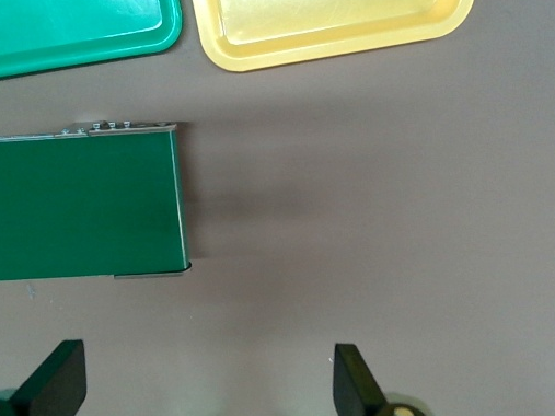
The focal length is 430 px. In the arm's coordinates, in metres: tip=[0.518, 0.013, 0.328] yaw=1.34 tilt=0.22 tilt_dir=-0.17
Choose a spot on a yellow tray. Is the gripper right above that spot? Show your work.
Yellow tray: at (278, 0)
Going straight down, the gripper lands at: (224, 156)
Error right in the image ≈ 0.058 m
Error up in the image ≈ 0.160 m
Image right, in the arm's axes = (cos(yaw), sin(yaw)) = (cos(1.34), sin(1.34)) = (0.229, 0.973)
Image up, in the arm's axes = (-sin(yaw), cos(yaw)) = (-0.973, 0.229)
Move = error right × image right + error up × image up = 0.058 × (0.229, 0.973) + 0.160 × (-0.973, 0.229) = (-0.142, 0.093) m
New position = tip + move = (0.518, 0.013) + (-0.142, 0.093) = (0.376, 0.106) m
Length of the move = √((-0.142)² + 0.093²) = 0.170 m
Lined up (within 0.02 m)? 0.170 ≥ 0.02, so no
